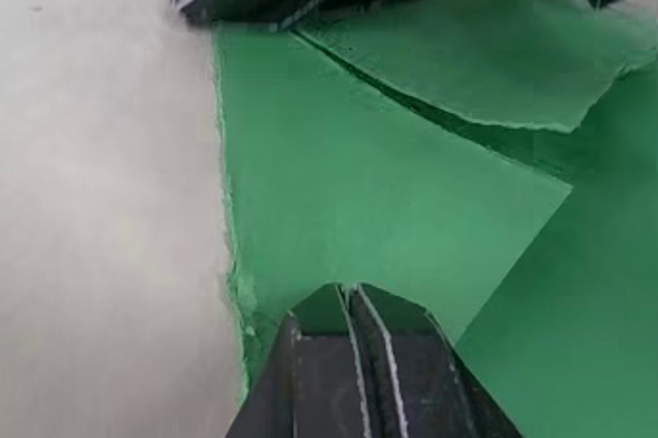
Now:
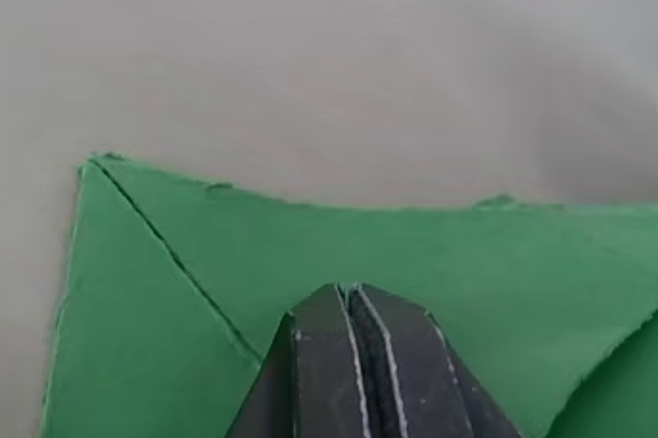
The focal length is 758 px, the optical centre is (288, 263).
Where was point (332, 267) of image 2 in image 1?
[439, 56]
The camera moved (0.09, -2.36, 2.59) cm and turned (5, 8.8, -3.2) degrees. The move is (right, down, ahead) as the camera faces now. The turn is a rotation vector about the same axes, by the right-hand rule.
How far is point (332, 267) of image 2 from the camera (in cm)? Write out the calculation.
Same point in image 1: (439, 56)
Lens distortion: small
Corrected for the turn = (439, 56) rotated by (-5, -8.8, 3.2) degrees = (328, 134)
Parallax in y = 134 - 267 = -133 px
Pixels from centre = 134 - 263 = -129 px
Depth = (focal length * move down - pixels from centre * move ahead) / parallax = (758 * (-2.36) - (-129) * 2.59) / (-133) = (-1788.88 - (-334.11)) / (-133) = -1454.77 / (-133) = 10.9 cm
